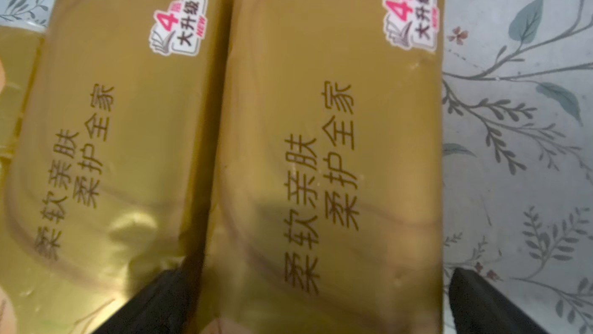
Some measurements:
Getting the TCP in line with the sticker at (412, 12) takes 3.2 cm right and 7.7 cm up.
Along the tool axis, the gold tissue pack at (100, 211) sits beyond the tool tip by 1.2 cm.
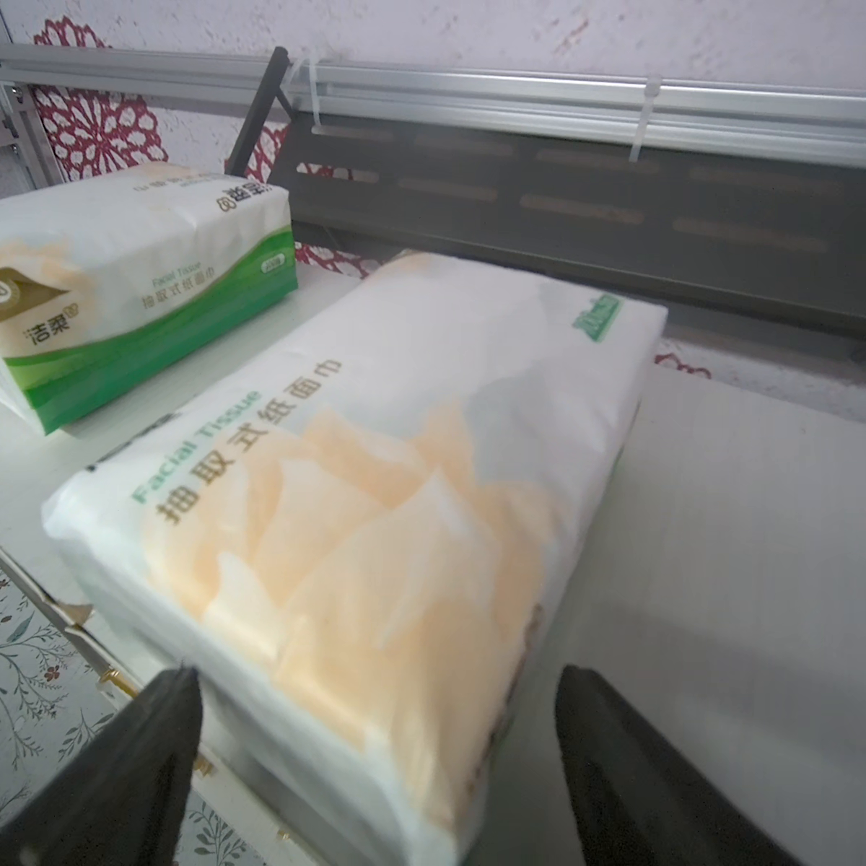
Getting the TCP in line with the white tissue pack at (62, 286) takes 10.6 cm left and 5.4 cm up.
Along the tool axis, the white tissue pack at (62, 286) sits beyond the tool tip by 9.9 cm.
